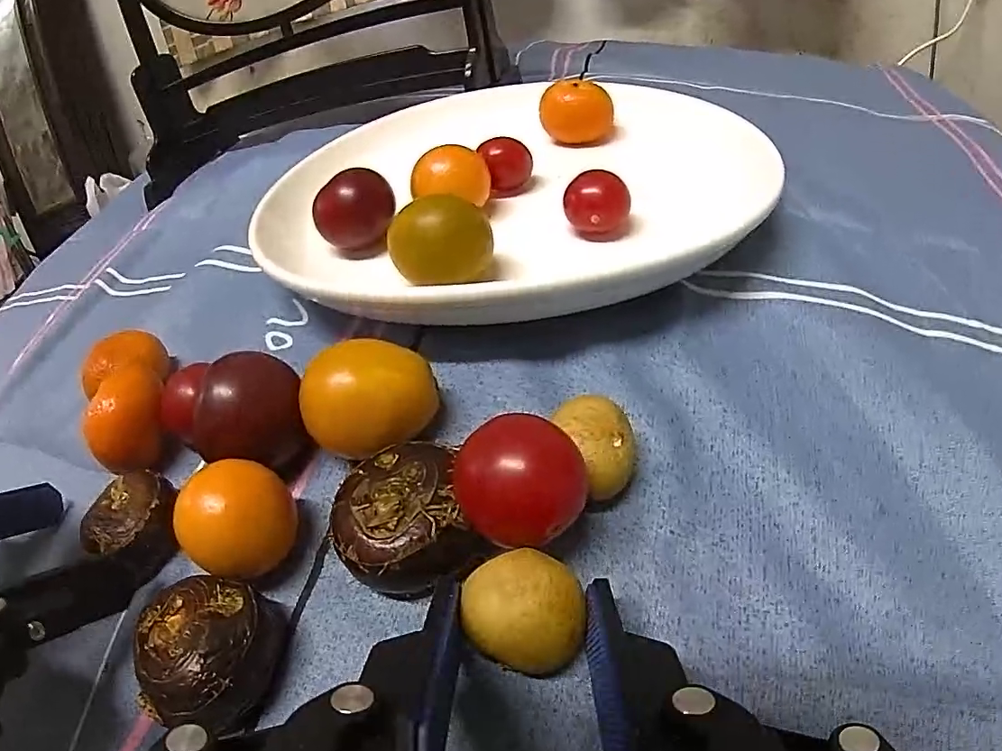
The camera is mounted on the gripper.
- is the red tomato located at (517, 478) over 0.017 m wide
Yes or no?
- yes
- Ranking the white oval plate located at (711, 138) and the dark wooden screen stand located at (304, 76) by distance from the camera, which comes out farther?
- The dark wooden screen stand.
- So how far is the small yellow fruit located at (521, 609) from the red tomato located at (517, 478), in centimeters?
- The distance is about 2.7 cm.
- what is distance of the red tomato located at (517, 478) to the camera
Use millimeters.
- 116 mm.
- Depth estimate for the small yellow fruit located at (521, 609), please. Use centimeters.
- Depth: 11.0 cm.
